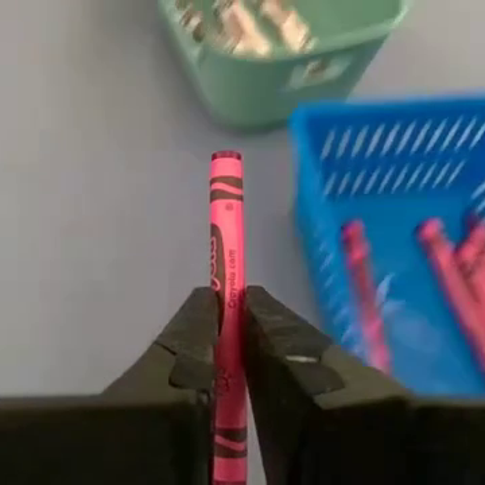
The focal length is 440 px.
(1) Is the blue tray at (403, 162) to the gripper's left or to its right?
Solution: right
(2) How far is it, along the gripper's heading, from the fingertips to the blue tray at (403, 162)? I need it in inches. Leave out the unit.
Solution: 4.2
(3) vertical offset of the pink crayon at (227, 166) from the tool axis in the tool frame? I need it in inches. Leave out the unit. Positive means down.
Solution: -1.4
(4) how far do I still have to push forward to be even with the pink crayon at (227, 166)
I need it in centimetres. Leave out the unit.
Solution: 1.1
